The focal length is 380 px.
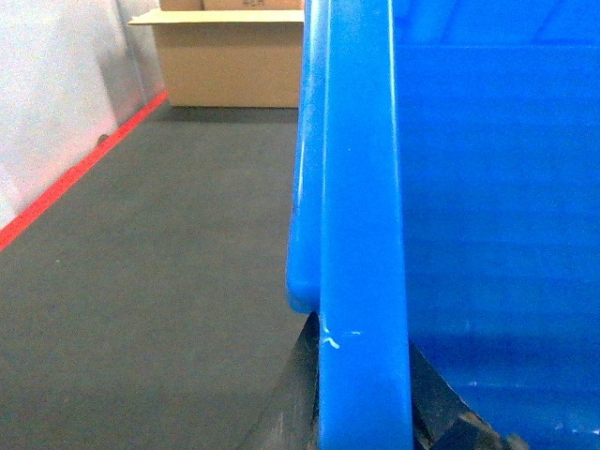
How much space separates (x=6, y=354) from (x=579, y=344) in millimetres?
539

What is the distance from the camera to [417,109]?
258 millimetres

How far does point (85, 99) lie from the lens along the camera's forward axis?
33.65 inches

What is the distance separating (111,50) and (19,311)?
0.729 m

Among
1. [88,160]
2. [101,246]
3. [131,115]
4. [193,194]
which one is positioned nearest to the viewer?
[101,246]

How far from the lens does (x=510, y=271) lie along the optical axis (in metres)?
0.228

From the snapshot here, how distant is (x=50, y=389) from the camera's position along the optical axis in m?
0.386

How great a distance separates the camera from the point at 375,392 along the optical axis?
68 millimetres

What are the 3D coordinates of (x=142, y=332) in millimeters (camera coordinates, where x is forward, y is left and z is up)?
(437, 193, -114)

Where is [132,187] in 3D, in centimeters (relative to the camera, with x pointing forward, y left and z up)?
(71.8, 33.6, 8.8)

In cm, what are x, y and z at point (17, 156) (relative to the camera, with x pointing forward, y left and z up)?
(68.4, 53.1, 14.2)

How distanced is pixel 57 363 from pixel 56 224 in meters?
0.315

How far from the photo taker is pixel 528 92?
0.266m

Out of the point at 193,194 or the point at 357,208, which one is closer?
the point at 357,208

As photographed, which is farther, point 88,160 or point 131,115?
point 131,115

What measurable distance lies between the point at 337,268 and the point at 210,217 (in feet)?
1.921

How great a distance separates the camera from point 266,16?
852 millimetres

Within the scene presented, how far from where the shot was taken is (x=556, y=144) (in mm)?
256

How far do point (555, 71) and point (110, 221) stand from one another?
0.631 m

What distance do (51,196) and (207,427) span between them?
605mm

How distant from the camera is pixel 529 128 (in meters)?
0.262

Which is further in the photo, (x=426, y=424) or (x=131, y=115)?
(x=131, y=115)

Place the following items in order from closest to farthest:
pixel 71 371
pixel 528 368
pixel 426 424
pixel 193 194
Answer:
1. pixel 426 424
2. pixel 528 368
3. pixel 71 371
4. pixel 193 194
